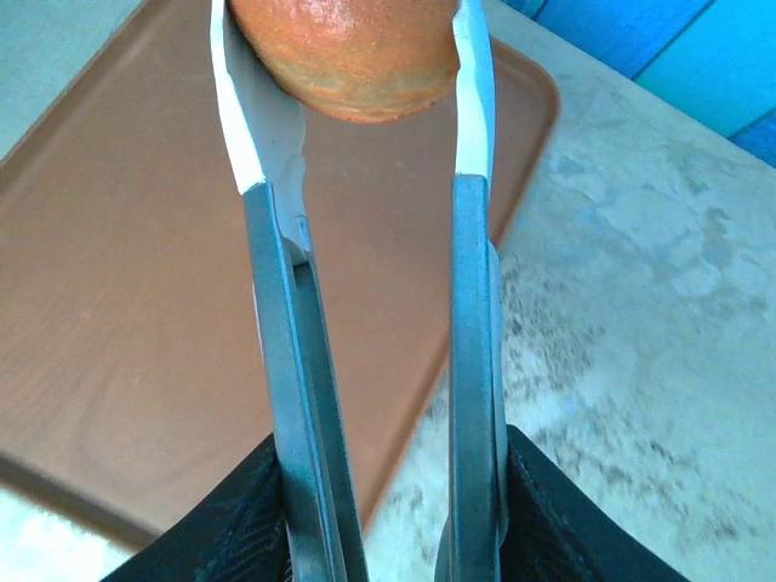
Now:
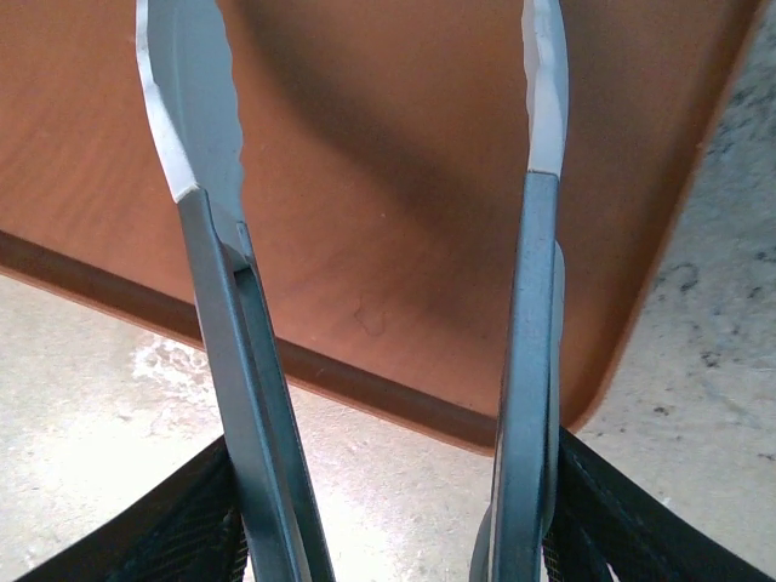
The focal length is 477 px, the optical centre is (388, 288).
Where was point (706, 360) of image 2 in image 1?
[424, 556]
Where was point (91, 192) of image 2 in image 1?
[27, 408]
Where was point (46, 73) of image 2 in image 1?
[20, 329]
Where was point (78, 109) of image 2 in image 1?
[34, 354]
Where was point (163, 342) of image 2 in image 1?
[48, 518]
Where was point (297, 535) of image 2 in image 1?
on the gripper
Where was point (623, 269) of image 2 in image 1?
[371, 490]
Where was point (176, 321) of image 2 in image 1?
[63, 504]
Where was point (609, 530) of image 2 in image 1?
on the gripper
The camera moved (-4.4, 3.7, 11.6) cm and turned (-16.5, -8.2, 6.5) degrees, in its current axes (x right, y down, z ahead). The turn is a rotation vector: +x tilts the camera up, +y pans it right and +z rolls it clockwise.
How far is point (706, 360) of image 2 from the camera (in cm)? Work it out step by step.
Same point in image 1: (424, 556)
Lens distortion: small
With the camera's turn undone = (424, 556) rotated by (16.5, 8.2, -6.5) degrees = (507, 392)
Parallax in x = 507 - 706 = -199 px
Pixels from centre = 507 - 388 = 119 px
Depth = (focal length * move right - pixels from centre * move ahead) / parallax = (477 * (-4.4) - 119 * 11.6) / (-199) = (-2098.8 - 1380.4) / (-199) = -3479.2 / (-199) = 17.5 cm
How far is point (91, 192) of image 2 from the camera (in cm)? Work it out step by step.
Same point in image 1: (27, 408)
Lens distortion: small
With the camera's turn undone = (27, 408) rotated by (16.5, 8.2, -6.5) degrees = (142, 296)
Parallax in y = 296 - 192 = 104 px
Pixels from centre = 296 - 288 = 8 px
Depth = (focal length * move down - pixels from centre * move ahead) / parallax = (477 * 3.7 - 8 * 11.6) / 104 = (1764.9 - 92.8) / 104 = 1672.1 / 104 = 16.1 cm
